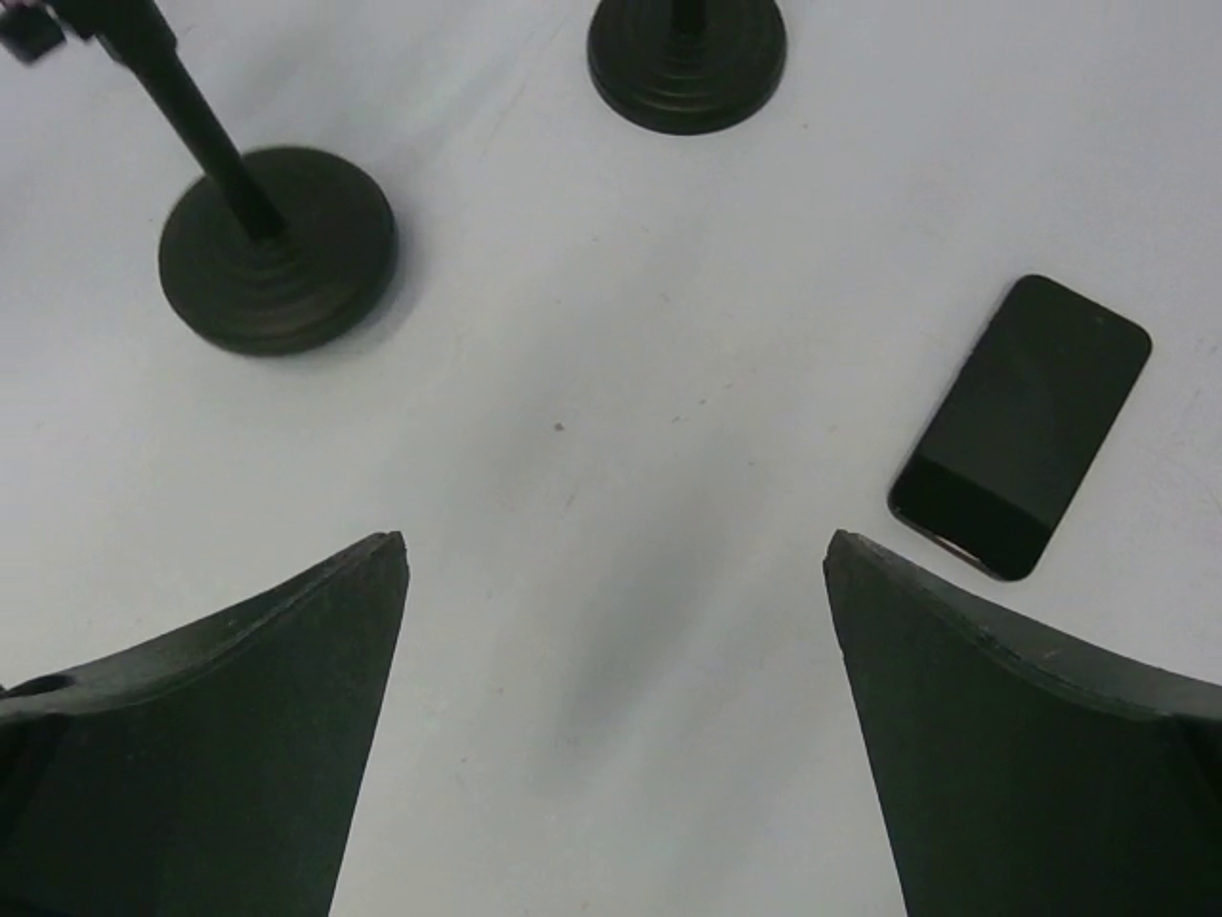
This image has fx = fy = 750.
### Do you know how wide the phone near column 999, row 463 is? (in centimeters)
7.1 cm

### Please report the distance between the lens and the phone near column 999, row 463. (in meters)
0.346 m

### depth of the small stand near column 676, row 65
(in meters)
0.404 m

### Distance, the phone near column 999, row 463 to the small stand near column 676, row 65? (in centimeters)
26.7 cm

